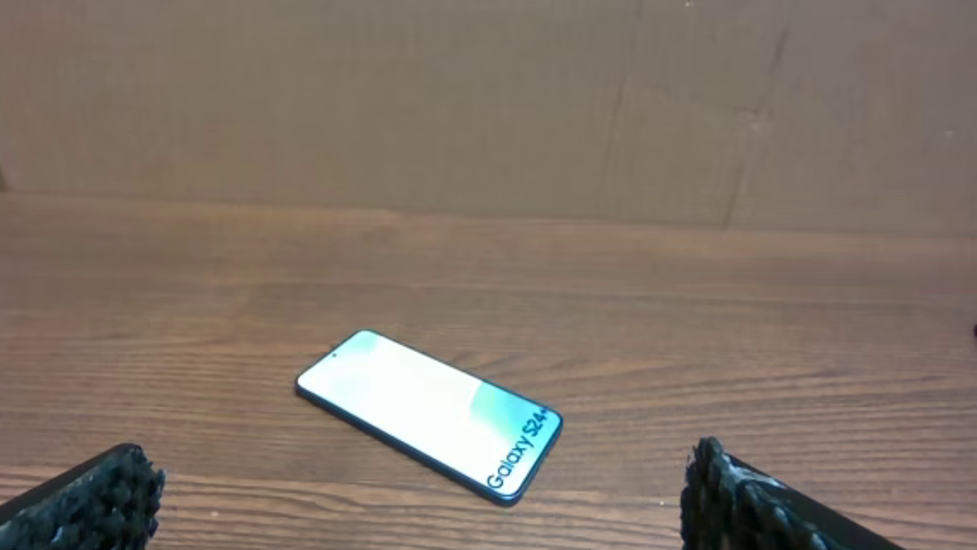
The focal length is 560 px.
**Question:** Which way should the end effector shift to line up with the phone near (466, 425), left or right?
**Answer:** right

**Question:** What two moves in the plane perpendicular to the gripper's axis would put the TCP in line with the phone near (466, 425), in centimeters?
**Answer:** right: 2 and down: 15

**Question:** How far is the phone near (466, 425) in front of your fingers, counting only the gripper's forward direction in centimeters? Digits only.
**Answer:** 19

